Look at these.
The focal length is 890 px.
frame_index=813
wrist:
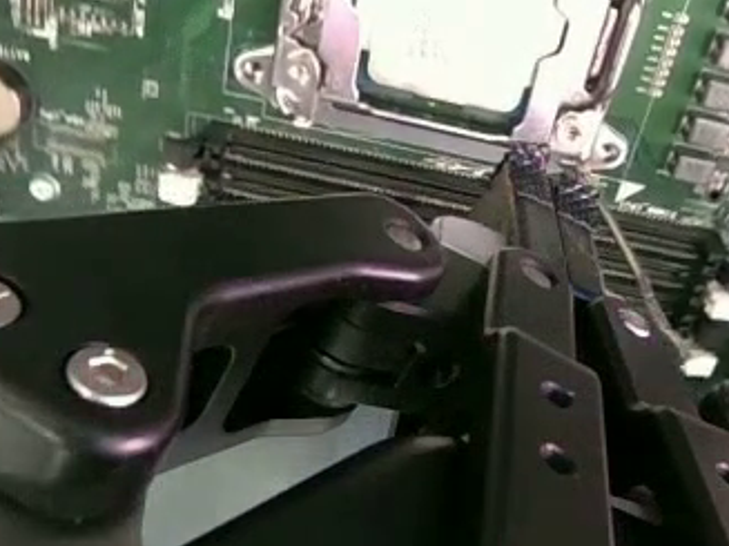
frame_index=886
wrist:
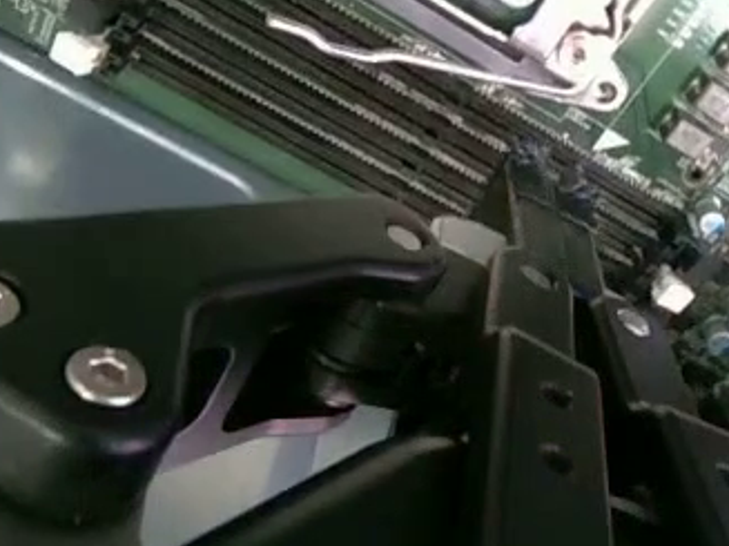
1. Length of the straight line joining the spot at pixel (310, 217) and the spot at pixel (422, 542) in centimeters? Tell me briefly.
Just about 4.5 cm.
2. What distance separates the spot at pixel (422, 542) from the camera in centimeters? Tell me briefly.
Maybe 7.5 cm.
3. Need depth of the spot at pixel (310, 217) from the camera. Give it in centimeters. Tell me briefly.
Approximately 10.8 cm.
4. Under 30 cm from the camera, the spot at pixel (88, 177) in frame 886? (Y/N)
Y
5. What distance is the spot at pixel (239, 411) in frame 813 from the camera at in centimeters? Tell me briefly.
I'd estimate 10.4 cm.
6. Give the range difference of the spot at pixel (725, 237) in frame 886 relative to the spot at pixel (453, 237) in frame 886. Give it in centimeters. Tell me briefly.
Just about 8.8 cm.
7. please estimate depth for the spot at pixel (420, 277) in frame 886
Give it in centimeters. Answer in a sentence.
The camera is 10.8 cm from the spot at pixel (420, 277) in frame 886.
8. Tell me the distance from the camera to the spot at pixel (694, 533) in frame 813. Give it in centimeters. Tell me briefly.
8.2 cm, roughly.
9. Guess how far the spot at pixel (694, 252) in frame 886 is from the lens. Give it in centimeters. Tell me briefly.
20.4 cm or so.
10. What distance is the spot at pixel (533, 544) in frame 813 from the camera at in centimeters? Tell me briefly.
Approximately 6.9 cm.
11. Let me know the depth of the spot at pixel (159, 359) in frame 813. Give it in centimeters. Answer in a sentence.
The camera is 7.8 cm from the spot at pixel (159, 359) in frame 813.
